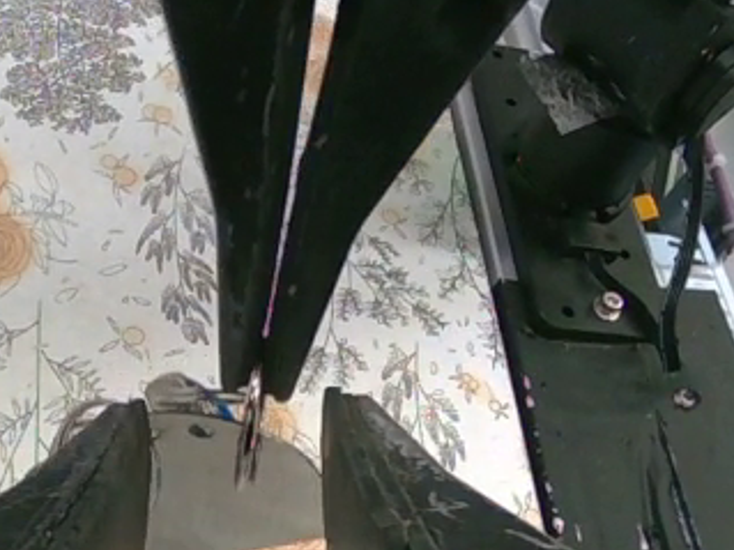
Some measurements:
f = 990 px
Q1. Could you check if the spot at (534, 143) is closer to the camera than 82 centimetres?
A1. Yes.

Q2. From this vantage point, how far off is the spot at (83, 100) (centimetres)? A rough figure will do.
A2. 48 centimetres.

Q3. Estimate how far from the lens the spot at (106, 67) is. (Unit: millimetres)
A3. 494 millimetres.

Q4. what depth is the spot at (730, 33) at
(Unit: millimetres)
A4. 415 millimetres.

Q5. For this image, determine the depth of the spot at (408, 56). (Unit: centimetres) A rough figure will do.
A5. 11 centimetres.

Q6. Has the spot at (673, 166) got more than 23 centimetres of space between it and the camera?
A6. Yes.

